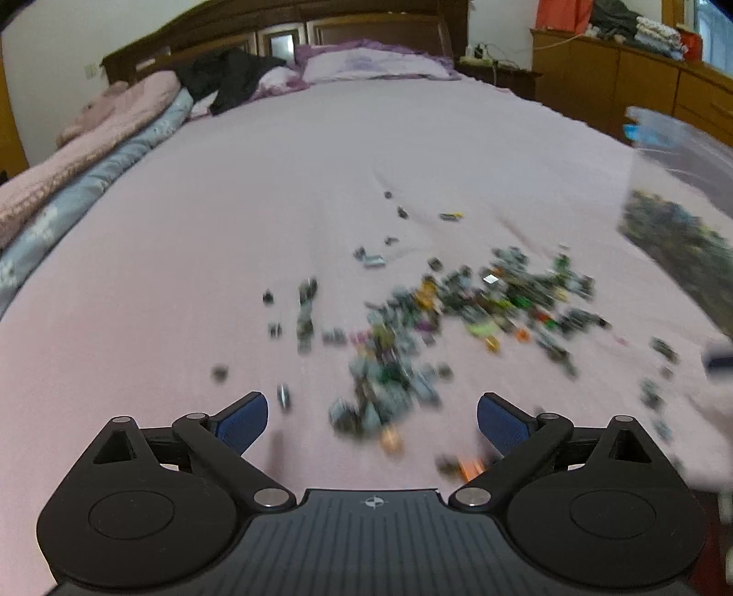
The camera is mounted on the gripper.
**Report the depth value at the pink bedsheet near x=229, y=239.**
around 31.6 cm

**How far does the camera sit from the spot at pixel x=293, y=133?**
around 59.7 cm

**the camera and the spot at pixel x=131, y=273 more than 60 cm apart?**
no

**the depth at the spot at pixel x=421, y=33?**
around 139.3 cm

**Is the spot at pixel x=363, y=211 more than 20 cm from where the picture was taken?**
yes

